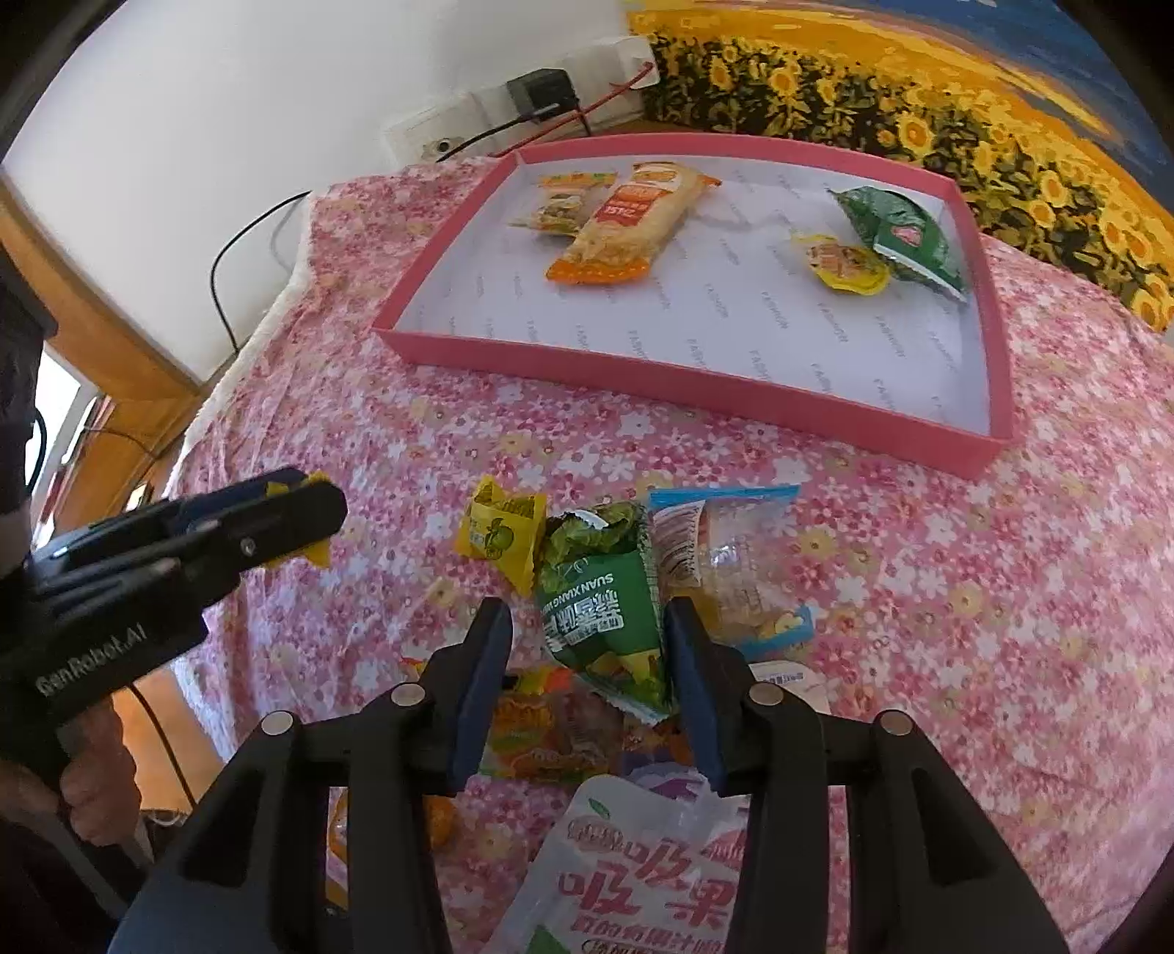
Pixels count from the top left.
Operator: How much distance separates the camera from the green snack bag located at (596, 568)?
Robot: 113mm
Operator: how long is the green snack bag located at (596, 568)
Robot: 52mm
